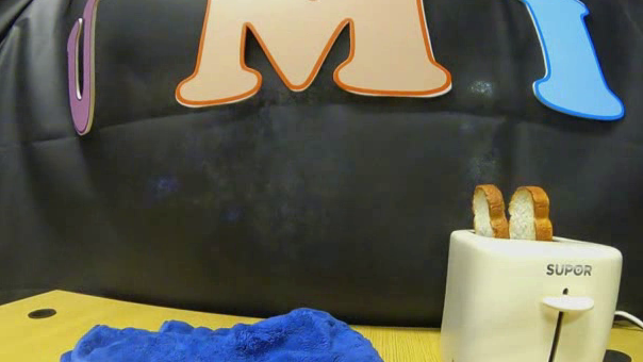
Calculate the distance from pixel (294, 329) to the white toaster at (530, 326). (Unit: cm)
21.8

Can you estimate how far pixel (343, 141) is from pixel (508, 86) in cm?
24.8

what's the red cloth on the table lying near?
the cloth is blue, not red

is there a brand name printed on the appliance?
yes, it says supor.

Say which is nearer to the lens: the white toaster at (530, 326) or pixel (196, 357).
white toaster at (530, 326)

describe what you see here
a toaster with bread sticking out of it and a crumpled cloth sit on a yellowish table, with a black backdrop and big colorful letters behind them.

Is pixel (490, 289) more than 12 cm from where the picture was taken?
Yes

